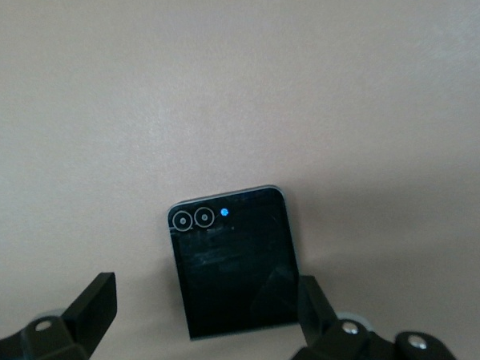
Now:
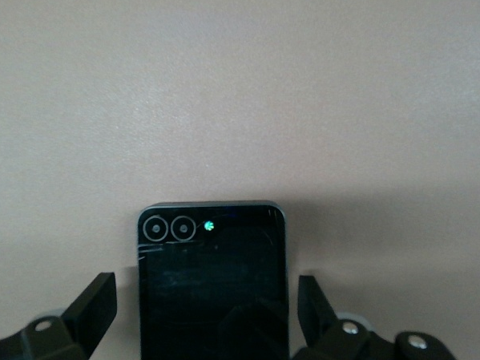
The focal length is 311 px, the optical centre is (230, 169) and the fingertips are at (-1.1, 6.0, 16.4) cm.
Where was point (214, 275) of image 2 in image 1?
[235, 251]
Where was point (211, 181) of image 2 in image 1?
[220, 177]
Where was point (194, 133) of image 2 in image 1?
[200, 140]
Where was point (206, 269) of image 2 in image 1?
[228, 247]
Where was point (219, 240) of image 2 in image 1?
[234, 221]
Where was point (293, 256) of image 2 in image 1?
[299, 237]
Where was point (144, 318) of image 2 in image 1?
[185, 294]
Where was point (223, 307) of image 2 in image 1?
[246, 276]
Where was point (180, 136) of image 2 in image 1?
[190, 145]
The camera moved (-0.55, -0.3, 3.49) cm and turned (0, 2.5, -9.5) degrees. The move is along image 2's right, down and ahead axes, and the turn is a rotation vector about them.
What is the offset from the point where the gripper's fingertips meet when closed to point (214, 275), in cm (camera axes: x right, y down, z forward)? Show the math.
Same point in image 1: (235, 251)
Lens distortion: small
With the camera's turn undone = (235, 251) rotated by (0, -2.5, 9.5) degrees = (208, 250)
Disparity in y = 250 - 275 = -25 px
Pixels from centre = 250 - 169 = 81 px
Depth = (focal length * move down - pixels from centre * move ahead) / disparity = (311 * (-0.3) - 81 * 3.49) / (-25) = (-93.3 - 282.69) / (-25) = -375.99 / (-25) = 15.0 cm
Right of the camera = (x - centre x) * depth / focal length = (214 - 230) * 15.0 / 311 = -0.8 cm
Down from the camera = (y - centre y) * depth / focal length = (275 - 169) * 15.0 / 311 = 5.1 cm
Offset = (right, down, depth) - fingertips = (-0.8, 5.1, 15.0) - (-1.1, 6.0, 16.4) = (0.3, -0.9, -1.4) cm
Would closing now pinch that exact spot? yes
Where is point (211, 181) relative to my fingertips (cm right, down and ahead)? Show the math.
Same point in image 1: (220, 177)
Lens distortion: small
With the camera's turn undone = (220, 177) rotated by (0, -2.5, 9.5) degrees = (205, 174)
Disparity in y = 174 - 181 = -7 px, too small to triangulate
Depth ~ 16.2 cm
Right of the camera = (x - centre x) * depth / focal length = (211 - 230) * 16.2 / 311 = -1.0 cm
Down from the camera = (y - centre y) * depth / focal length = (181 - 169) * 16.2 / 311 = 0.6 cm
Offset = (right, down, depth) - fingertips = (-1.0, 0.6, 16.2) - (-1.1, 6.0, 16.4) = (0.1, -5.4, -0.2) cm
Would closing now pinch that exact spot? no
